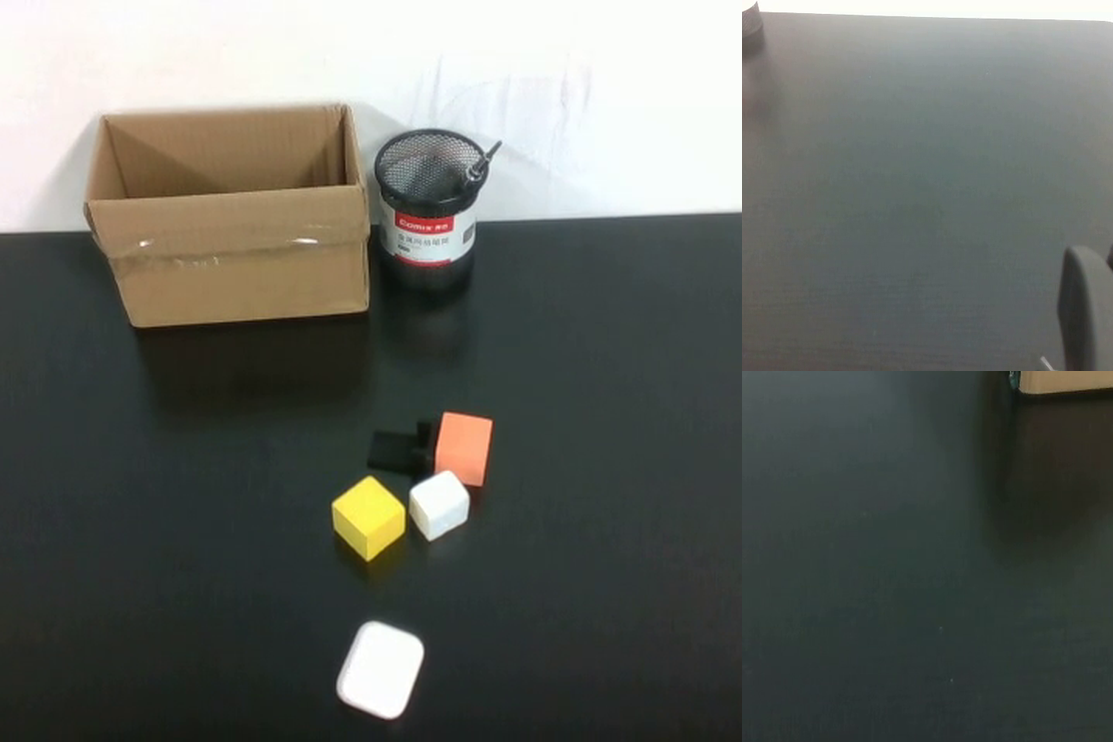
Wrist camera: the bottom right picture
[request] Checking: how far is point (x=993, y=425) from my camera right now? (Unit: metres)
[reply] around 0.447m
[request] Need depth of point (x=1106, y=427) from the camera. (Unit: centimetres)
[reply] around 44.7cm
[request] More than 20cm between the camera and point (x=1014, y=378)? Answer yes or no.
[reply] yes
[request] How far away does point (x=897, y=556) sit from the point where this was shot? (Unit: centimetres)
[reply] around 34.9cm
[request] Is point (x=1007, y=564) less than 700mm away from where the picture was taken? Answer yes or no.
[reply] yes
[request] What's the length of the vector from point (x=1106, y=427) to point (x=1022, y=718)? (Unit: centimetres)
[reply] around 23.0cm
